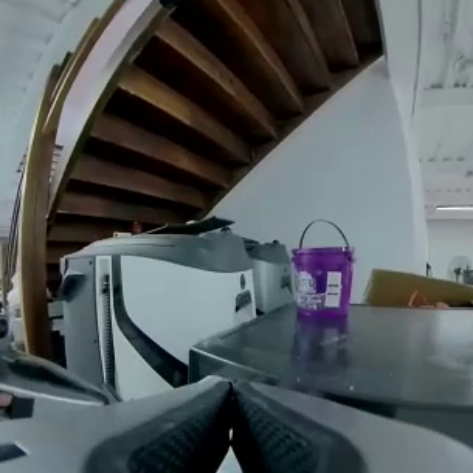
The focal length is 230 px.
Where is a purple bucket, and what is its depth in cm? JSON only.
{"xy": [324, 270], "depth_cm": 53.1}
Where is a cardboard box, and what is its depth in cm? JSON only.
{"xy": [390, 289], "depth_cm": 99.3}
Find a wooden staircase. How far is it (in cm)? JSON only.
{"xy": [222, 73], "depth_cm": 105.5}
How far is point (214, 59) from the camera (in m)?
0.99
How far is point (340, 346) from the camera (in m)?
0.35
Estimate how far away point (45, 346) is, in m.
1.16
